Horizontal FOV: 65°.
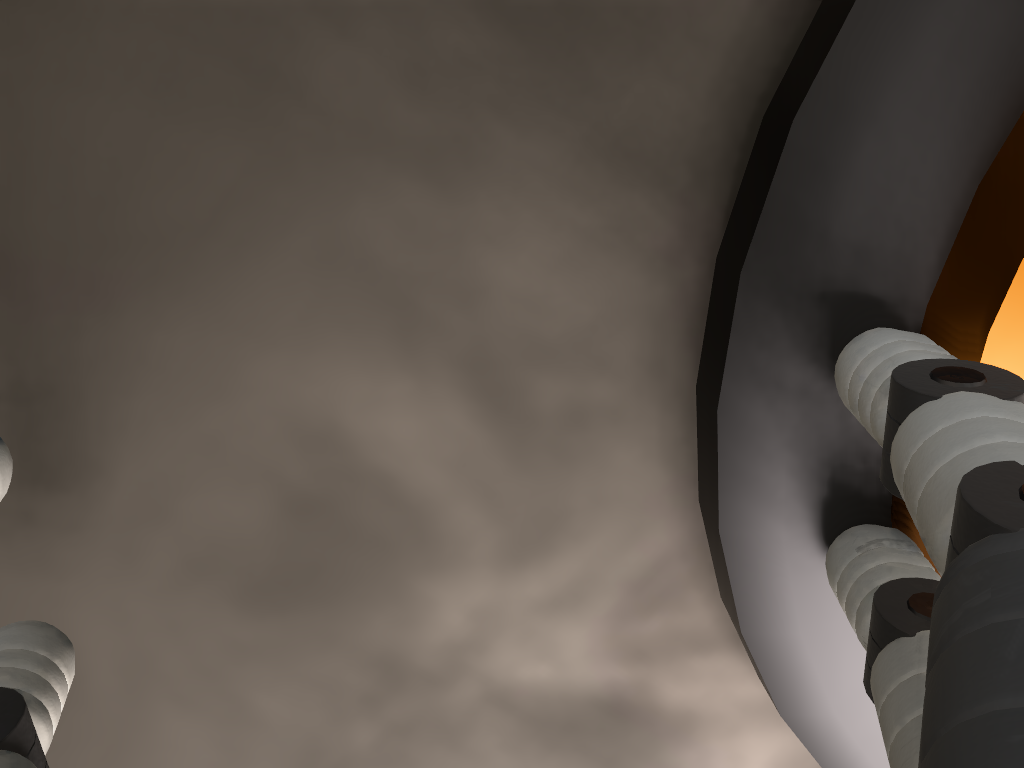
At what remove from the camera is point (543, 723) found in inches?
7.15

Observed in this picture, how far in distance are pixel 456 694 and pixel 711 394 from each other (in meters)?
0.087

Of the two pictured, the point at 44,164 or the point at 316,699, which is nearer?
the point at 44,164

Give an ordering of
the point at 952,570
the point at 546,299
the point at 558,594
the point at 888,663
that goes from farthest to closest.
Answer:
the point at 558,594
the point at 546,299
the point at 888,663
the point at 952,570

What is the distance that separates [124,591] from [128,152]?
8.4cm

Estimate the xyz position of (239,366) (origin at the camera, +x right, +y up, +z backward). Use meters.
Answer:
(-0.049, 0.003, -0.145)

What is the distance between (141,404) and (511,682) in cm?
9.6

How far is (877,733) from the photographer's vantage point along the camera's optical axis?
169 mm

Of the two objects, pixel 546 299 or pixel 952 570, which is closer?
pixel 952 570

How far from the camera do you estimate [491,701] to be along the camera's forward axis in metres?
0.178

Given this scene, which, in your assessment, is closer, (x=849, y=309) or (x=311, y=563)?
(x=849, y=309)

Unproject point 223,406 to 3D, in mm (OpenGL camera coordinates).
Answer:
(-53, -4, -147)

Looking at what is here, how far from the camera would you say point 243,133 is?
13.1cm

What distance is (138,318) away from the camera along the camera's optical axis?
140 millimetres

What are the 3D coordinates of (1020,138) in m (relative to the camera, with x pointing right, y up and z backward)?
(0.077, 0.037, -0.122)

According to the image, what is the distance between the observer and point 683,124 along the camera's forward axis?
0.138 metres

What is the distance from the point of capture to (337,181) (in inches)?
5.32

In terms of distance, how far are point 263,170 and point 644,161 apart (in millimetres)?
65

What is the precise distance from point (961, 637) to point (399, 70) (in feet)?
0.364

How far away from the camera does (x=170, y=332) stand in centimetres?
14.1

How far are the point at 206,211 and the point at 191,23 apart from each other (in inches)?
1.13

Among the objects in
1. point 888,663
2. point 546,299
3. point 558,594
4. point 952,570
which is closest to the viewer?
point 952,570

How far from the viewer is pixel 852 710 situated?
0.166 meters
